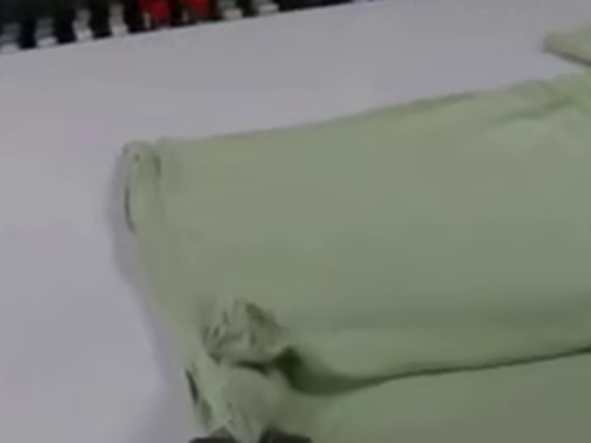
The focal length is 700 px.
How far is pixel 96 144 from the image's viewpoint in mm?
477

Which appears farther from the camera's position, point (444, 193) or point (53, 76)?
point (53, 76)

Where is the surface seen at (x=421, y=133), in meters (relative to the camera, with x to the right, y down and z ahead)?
(0.077, -0.054, 0.459)

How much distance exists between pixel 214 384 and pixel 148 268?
10.3 centimetres

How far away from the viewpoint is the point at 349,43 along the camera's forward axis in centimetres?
60.9

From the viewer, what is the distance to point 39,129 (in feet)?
1.633

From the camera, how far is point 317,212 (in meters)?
0.396

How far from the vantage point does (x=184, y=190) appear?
414mm

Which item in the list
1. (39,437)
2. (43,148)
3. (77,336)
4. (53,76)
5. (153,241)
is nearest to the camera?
(39,437)

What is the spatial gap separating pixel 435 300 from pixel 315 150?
152 mm

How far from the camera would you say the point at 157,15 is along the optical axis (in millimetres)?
1350

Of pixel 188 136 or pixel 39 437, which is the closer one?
pixel 39 437

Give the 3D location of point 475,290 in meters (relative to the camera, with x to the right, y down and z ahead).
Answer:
(0.083, 0.032, 0.335)

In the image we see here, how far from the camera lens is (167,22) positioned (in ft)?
4.438

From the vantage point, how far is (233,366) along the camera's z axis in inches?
11.10

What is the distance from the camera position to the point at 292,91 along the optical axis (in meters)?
0.537

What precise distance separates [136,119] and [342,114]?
14.8 centimetres

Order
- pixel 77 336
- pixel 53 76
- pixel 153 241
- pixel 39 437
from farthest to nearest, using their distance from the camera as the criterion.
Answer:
pixel 53 76 → pixel 153 241 → pixel 77 336 → pixel 39 437

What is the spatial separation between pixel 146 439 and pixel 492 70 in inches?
15.92

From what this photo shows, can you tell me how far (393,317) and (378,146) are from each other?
0.159 m

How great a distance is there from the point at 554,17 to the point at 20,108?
1.485ft

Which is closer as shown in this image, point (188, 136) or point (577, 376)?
point (577, 376)

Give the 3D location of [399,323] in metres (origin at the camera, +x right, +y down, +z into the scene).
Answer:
(0.045, 0.046, 0.313)
